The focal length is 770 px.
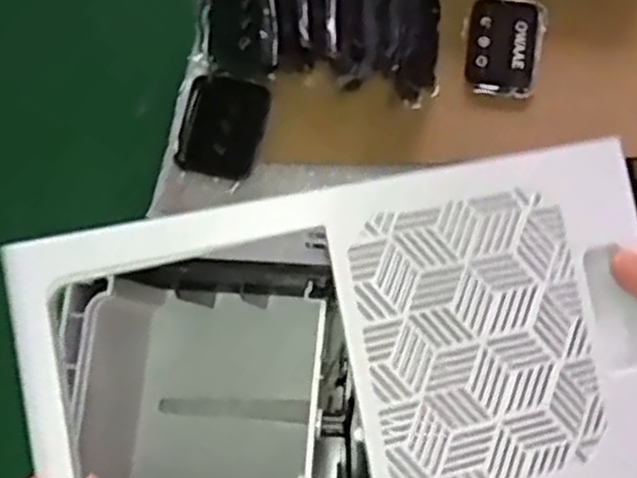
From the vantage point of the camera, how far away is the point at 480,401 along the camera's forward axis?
424 millimetres

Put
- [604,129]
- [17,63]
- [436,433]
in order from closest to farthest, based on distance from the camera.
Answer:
[436,433]
[604,129]
[17,63]

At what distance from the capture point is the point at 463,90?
2.131 ft

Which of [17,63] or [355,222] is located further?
[17,63]

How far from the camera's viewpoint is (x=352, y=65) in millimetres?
620

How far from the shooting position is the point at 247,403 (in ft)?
2.123

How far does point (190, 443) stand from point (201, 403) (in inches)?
1.22

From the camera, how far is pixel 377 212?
42.4 centimetres

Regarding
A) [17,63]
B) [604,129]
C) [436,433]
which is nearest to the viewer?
[436,433]

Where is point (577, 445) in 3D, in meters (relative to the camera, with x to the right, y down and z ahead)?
(0.148, 0.117, 0.423)

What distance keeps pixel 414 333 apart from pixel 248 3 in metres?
0.368

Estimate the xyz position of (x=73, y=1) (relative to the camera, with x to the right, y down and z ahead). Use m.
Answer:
(-0.243, -0.246, 0.827)

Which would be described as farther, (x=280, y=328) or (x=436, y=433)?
(x=280, y=328)

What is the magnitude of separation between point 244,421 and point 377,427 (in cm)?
24.2

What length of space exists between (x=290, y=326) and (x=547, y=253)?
0.295 meters

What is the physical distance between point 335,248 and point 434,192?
6.4 cm

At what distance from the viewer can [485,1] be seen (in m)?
0.659

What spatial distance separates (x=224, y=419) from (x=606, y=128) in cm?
41.4

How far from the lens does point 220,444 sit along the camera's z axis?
642 mm

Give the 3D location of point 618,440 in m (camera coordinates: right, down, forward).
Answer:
(0.173, 0.115, 0.423)

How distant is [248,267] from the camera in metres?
0.521

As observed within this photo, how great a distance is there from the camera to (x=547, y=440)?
16.65 inches
